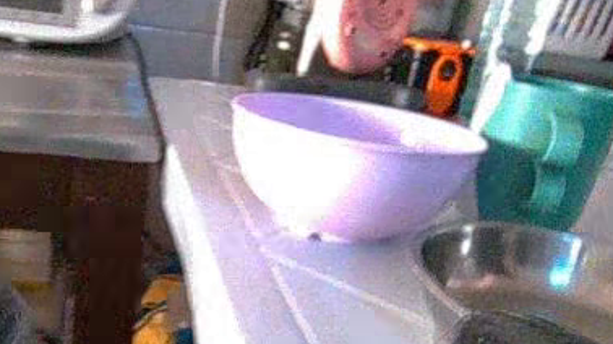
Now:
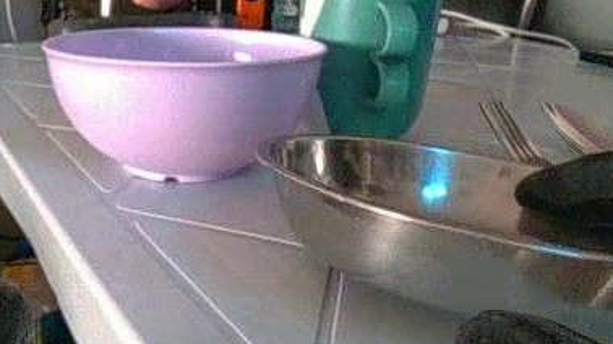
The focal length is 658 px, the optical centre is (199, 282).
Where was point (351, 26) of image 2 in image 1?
[519, 129]
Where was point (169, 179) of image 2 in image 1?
[314, 235]
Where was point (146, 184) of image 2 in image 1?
[293, 235]
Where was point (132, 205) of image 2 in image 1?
[275, 250]
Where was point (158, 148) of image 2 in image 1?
[309, 207]
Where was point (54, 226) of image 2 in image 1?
[205, 253]
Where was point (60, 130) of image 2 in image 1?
[231, 171]
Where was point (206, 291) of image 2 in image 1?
[316, 337]
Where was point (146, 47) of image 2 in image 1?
[321, 118]
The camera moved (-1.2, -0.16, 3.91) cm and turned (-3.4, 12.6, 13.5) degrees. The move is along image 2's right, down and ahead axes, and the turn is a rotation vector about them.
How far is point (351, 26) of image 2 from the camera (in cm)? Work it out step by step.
Same point in image 1: (519, 129)
Lens distortion: small
With the camera's turn undone = (519, 129) rotated by (3.4, -12.6, -13.5) degrees = (315, 49)
Shift in x = 315 - 351 = -36 px
Pixels from centre = 315 - 199 = 116 px
Depth = (focal length * move right - pixels from centre * move ahead) / shift = (658 * (-1.2) - 116 * 3.91) / (-36) = (-789.6 - 453.56) / (-36) = -1243.16 / (-36) = 34.5 cm
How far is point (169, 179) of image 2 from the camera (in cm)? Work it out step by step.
Same point in image 1: (314, 235)
Lens distortion: small
With the camera's turn undone = (314, 235) rotated by (3.4, -12.6, -13.5) degrees = (151, 188)
Shift in x = 151 - 169 = -18 px
Pixels from centre = 151 - 199 = -48 px
Depth = (focal length * move right - pixels from centre * move ahead) / shift = (658 * (-1.2) - (-48) * 3.91) / (-18) = (-789.6 - (-187.68)) / (-18) = -601.92 / (-18) = 33.4 cm
